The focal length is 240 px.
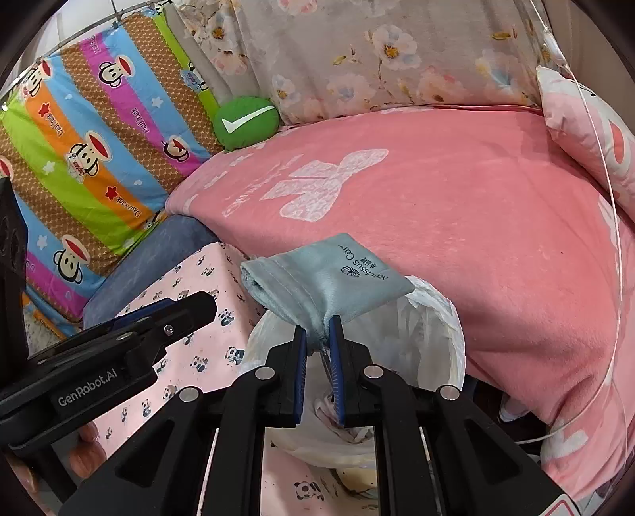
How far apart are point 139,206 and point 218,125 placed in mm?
573

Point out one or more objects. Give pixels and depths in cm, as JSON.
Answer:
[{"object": "light blue cloth pouch", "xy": [317, 274], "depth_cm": 15.4}, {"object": "bin", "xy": [436, 317], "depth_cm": 23.5}]

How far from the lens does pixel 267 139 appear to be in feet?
3.593

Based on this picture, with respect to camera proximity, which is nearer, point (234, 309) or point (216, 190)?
point (234, 309)

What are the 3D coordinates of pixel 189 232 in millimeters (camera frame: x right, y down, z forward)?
(-467, -127, 793)

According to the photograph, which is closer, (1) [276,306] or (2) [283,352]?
(2) [283,352]

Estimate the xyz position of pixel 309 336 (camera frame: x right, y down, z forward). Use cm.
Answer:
(-0.5, 3.4, 11.9)

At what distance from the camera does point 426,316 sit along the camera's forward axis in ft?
0.828

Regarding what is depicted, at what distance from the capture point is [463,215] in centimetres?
28.3

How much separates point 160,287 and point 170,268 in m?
0.244

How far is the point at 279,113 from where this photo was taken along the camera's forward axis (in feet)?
3.488

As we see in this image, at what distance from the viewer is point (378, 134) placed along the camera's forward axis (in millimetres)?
579

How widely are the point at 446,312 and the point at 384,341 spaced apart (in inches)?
7.65

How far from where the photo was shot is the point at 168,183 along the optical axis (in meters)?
0.978

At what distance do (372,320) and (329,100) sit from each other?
91.5 centimetres

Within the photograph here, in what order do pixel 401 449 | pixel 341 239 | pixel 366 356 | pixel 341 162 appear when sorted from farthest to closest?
pixel 341 162 → pixel 341 239 → pixel 366 356 → pixel 401 449

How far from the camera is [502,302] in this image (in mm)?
198

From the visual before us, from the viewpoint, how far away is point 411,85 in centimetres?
60.8
